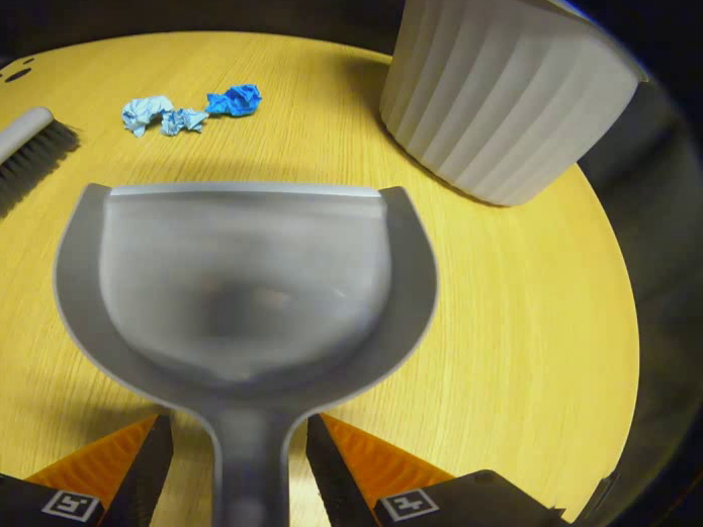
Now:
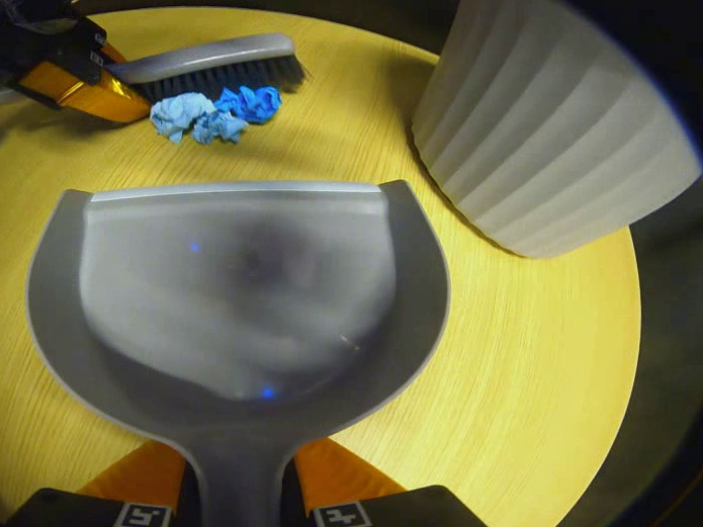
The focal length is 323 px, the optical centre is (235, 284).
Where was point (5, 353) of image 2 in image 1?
[35, 375]
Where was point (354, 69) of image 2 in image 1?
[317, 73]
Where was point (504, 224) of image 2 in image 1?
[478, 180]
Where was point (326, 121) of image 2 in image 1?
[308, 120]
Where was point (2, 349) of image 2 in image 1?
[31, 372]
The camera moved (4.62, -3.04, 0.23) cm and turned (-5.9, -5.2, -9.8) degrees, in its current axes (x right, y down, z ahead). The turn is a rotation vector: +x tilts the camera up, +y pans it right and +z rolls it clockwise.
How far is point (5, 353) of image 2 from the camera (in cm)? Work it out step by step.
Match in image 1: (35, 375)
Lens distortion: too large to triangulate
Estimated depth ≈ 18.8 cm
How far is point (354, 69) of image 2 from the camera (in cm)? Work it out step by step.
Match in image 1: (317, 73)
Lens distortion: too large to triangulate
Estimated depth ≈ 27.5 cm
